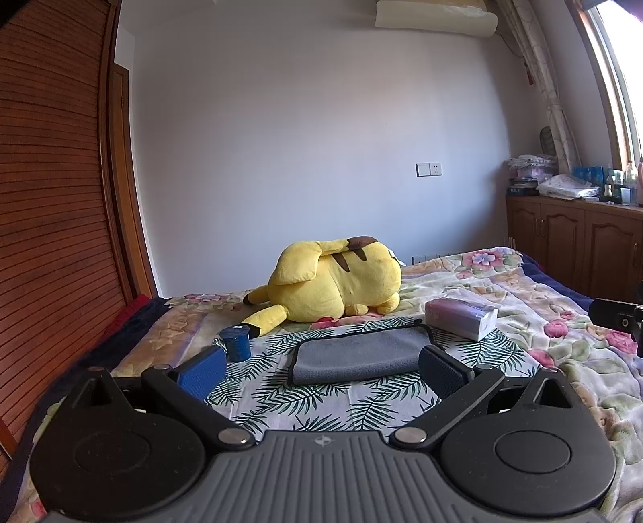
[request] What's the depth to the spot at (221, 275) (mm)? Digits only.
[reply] 1939
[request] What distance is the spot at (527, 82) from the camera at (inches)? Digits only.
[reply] 60.1
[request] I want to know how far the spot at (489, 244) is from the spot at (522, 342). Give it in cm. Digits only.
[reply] 155.1
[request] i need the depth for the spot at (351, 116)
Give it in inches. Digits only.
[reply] 65.7
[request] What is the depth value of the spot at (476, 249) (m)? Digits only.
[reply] 1.897
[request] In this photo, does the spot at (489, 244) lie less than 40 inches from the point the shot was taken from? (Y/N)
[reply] N
